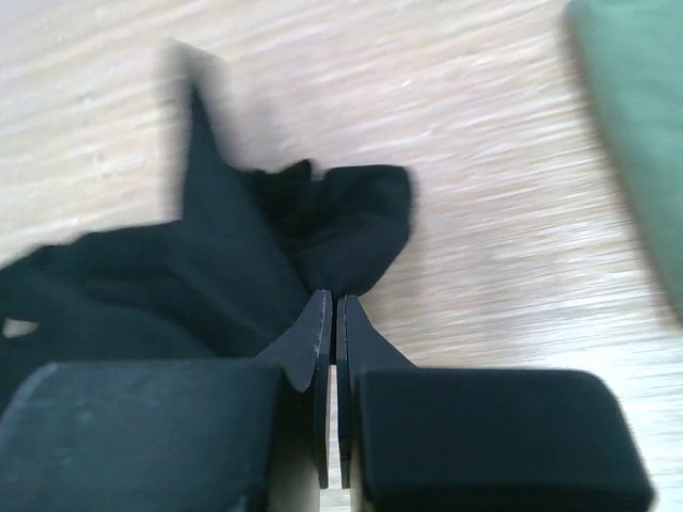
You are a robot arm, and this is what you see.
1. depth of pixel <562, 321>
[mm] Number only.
227
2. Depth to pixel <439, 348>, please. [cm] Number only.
24.1
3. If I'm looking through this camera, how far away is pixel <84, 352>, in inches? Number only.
11.8
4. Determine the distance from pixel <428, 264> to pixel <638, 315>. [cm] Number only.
11.3
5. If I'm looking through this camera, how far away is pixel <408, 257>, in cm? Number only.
25.7
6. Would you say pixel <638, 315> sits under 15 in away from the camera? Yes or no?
yes
